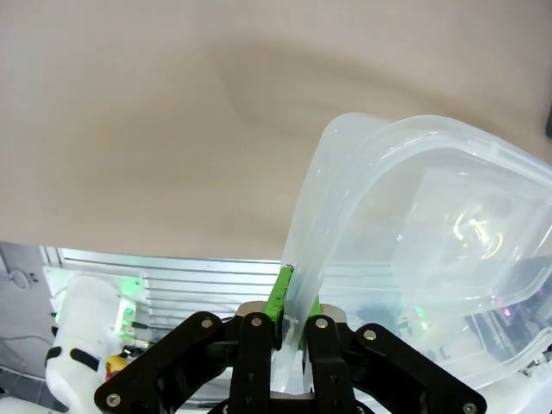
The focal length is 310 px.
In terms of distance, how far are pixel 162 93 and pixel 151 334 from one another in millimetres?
547

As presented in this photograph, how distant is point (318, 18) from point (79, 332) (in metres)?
0.59

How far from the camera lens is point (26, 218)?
31.9cm

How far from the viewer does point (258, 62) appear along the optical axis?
273 millimetres

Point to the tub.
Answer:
(415, 198)

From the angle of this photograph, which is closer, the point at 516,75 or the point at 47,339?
the point at 516,75

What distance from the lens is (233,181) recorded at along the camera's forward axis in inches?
13.27

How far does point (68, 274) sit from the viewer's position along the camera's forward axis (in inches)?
21.32

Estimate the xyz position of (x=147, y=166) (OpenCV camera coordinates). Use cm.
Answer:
(-13.8, -4.9, 31.3)

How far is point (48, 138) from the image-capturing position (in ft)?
0.90

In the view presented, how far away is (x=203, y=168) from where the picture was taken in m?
0.32

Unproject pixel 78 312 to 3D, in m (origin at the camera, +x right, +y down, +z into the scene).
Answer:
(-0.375, 0.191, 0.488)

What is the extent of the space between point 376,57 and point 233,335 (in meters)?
0.29

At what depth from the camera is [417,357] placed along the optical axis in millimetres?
89

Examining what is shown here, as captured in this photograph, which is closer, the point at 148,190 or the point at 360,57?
the point at 360,57

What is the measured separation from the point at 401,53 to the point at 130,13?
0.894 feet

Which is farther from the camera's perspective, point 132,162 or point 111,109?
point 132,162

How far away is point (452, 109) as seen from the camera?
320 mm
